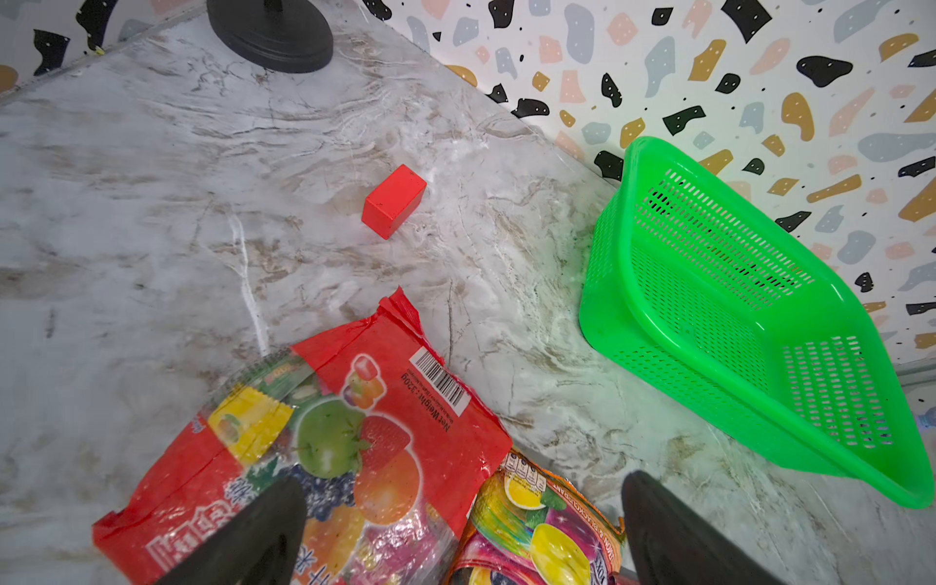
How long would the red block be if I held it up to a ruler? A rough figure will do.
6 centimetres.
Work out which of the red block and the basket is closer to the camera.
The red block.
